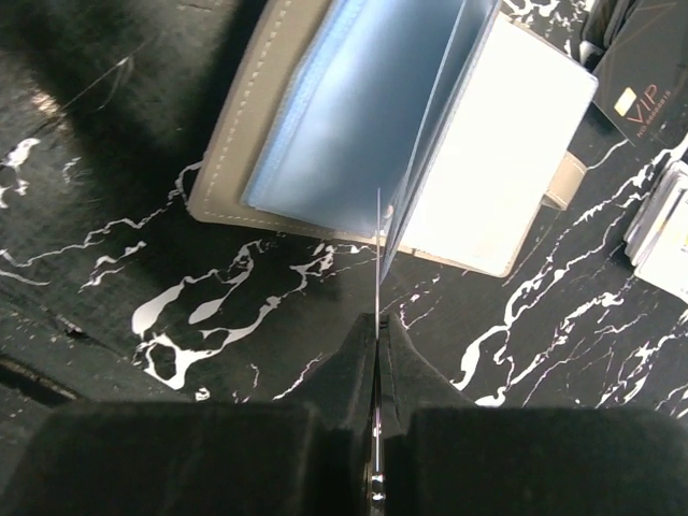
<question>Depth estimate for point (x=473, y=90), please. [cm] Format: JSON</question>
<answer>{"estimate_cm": 17.8}</answer>
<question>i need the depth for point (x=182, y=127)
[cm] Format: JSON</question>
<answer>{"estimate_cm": 16.0}</answer>
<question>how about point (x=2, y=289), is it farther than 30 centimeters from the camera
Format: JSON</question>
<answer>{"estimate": false}</answer>
